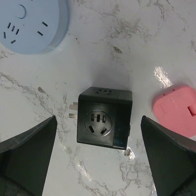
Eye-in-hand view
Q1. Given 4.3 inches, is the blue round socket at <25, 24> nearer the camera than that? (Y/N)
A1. N

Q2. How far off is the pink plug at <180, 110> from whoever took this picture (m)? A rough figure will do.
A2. About 0.20 meters

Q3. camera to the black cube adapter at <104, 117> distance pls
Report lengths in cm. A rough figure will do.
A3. About 17 centimeters

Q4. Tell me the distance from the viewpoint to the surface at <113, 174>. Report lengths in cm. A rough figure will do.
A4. About 26 centimeters

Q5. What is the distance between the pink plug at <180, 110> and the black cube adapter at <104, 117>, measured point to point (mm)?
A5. About 99 millimeters

